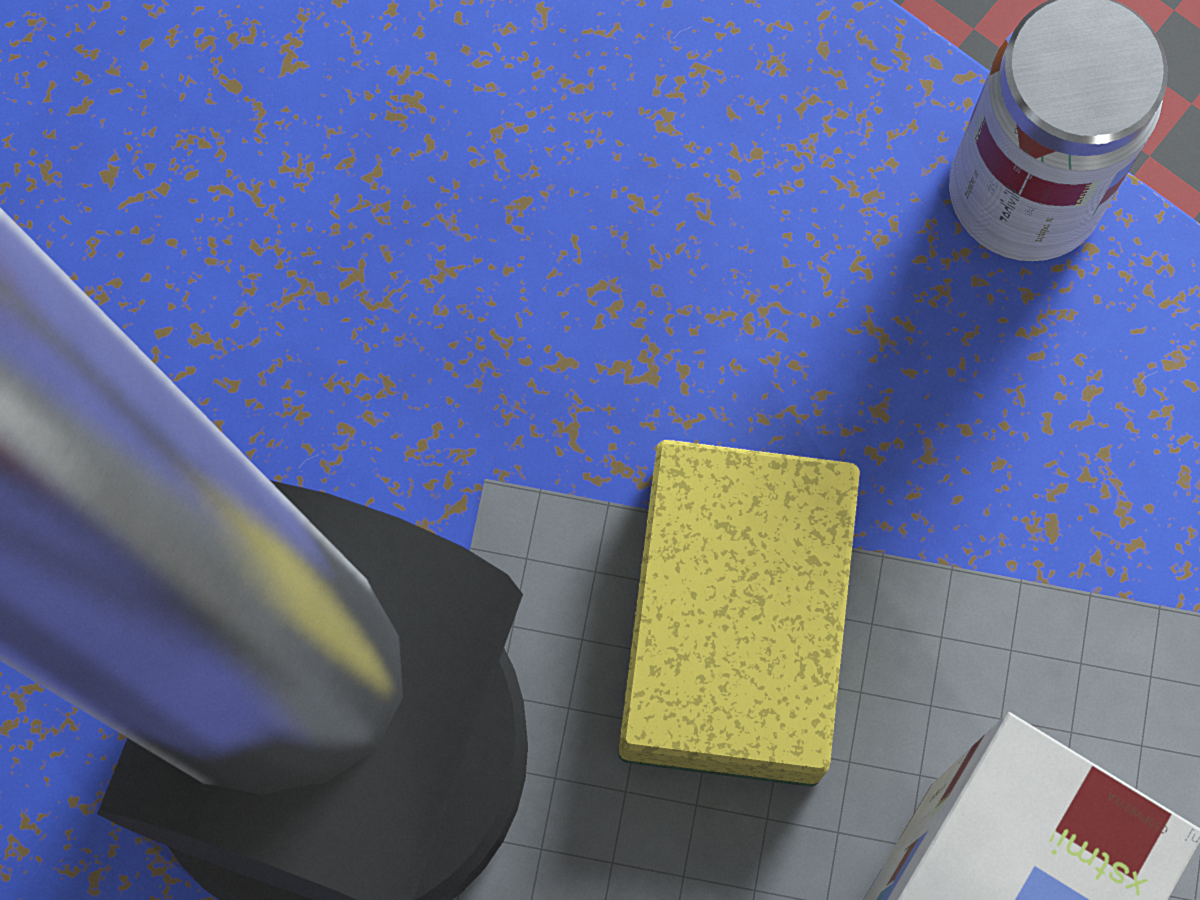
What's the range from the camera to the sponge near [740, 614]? ~872mm
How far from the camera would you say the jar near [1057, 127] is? ~834mm
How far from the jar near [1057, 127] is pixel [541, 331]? ~215mm
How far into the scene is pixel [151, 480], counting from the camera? ~553mm
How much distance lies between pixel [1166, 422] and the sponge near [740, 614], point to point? ~188mm
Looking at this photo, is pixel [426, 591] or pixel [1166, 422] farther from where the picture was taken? Pixel [1166, 422]
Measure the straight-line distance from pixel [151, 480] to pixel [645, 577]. ~345mm
